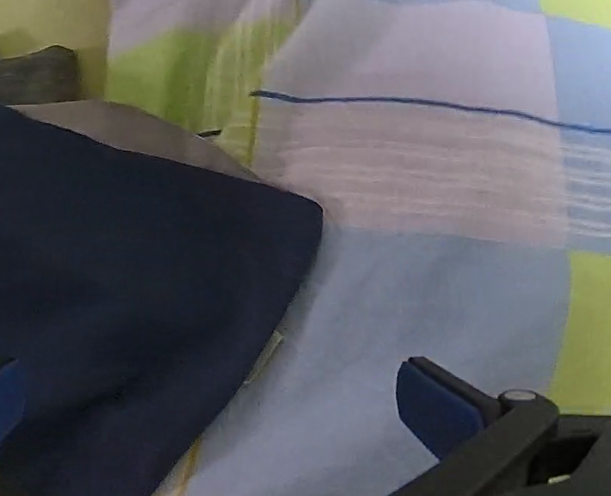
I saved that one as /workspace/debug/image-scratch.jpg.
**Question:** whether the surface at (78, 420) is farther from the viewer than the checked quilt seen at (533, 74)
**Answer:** No.

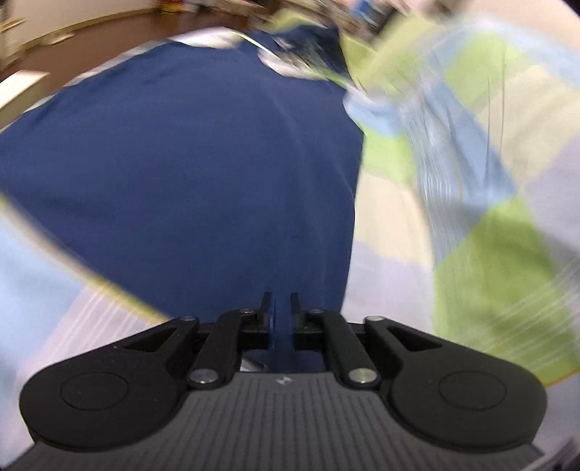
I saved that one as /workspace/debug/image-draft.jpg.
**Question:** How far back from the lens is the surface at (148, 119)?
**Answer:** 260 mm.

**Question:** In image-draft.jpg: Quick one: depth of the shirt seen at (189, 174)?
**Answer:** 238 mm.

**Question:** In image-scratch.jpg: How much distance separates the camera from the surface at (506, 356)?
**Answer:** 243 mm.

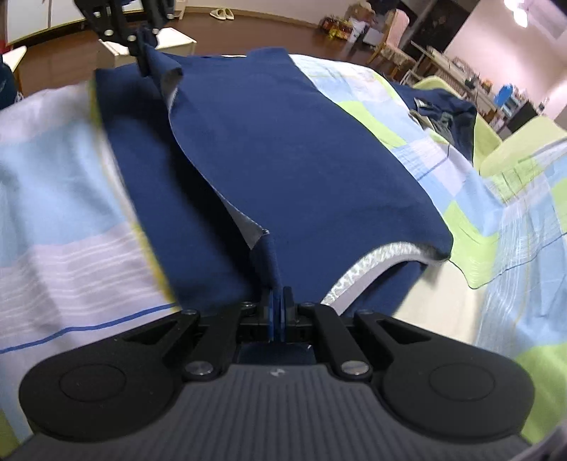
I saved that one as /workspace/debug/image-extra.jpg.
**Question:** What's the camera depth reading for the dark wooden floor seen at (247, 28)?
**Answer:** 2189 mm.

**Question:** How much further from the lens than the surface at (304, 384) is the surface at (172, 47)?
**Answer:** 639 mm.

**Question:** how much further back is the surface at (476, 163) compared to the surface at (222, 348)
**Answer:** 880 mm.

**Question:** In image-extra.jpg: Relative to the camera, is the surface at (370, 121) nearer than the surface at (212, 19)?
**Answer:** Yes.

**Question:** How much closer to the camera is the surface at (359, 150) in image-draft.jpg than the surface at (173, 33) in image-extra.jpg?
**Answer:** 328 mm.

